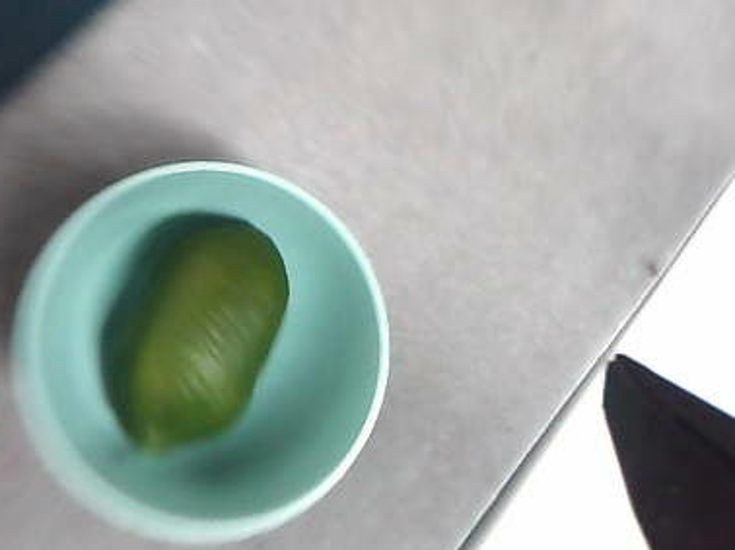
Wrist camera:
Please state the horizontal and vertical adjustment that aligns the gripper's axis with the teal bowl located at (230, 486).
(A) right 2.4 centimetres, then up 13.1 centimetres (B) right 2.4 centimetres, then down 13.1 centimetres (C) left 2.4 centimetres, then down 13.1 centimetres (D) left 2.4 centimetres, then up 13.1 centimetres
(C) left 2.4 centimetres, then down 13.1 centimetres
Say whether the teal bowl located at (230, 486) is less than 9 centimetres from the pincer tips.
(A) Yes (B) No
(B) No
